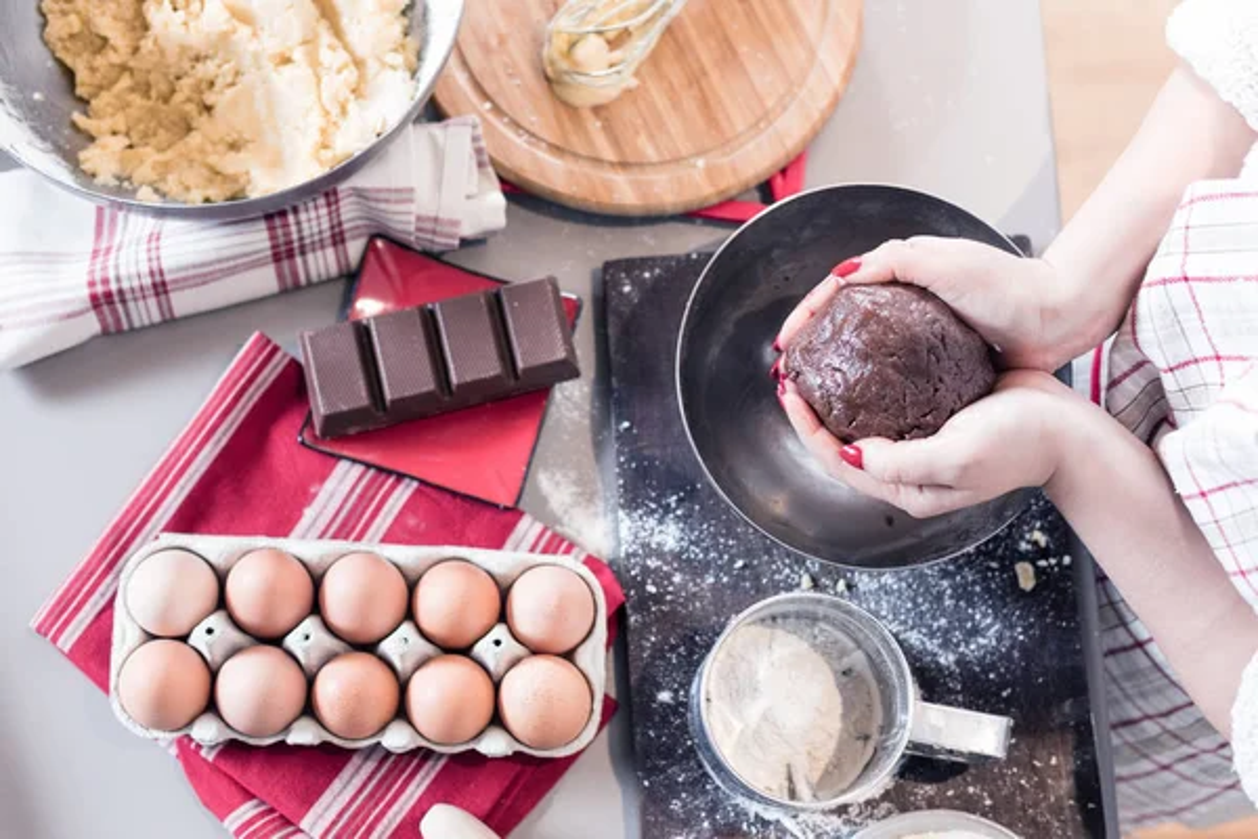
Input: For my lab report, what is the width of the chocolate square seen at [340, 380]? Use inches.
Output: It's about 1.4 in across.
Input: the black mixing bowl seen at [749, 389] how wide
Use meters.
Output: Something like 0.196 m.
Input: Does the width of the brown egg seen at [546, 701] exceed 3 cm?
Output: yes
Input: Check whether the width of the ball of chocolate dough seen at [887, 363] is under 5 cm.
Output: no
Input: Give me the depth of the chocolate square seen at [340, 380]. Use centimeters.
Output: Estimated at 90.6 cm.
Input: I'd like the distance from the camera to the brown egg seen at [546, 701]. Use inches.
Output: About 33.3 in from the camera.
